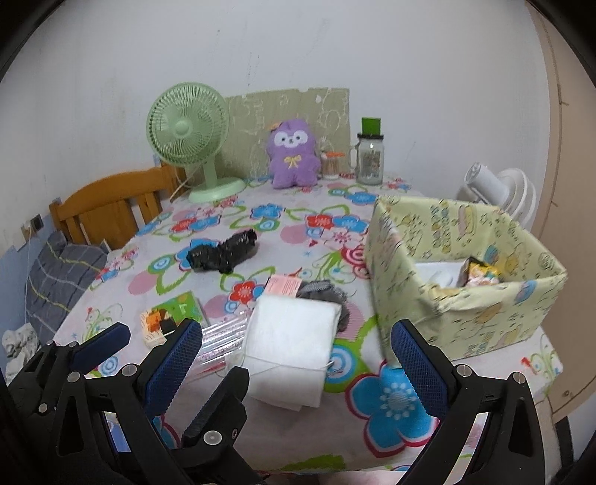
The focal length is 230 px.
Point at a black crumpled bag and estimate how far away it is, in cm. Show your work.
Location: (221, 252)
Endpoints: (190, 266), (256, 245)
Apparent size = sqrt((256 - 190)^2 + (266 - 245)^2) = 69 px
Actual size: about 9.7 cm
Distance = focal length * actual size / apparent size = 230 * 9.7 / 69 = 32.3 cm
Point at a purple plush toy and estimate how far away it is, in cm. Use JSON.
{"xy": [294, 153], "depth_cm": 56.0}
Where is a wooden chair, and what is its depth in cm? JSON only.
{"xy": [107, 209], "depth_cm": 71.9}
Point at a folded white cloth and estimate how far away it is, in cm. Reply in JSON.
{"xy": [290, 347], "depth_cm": 16.3}
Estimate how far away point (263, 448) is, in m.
0.125
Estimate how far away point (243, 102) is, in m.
0.576
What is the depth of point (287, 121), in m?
0.599
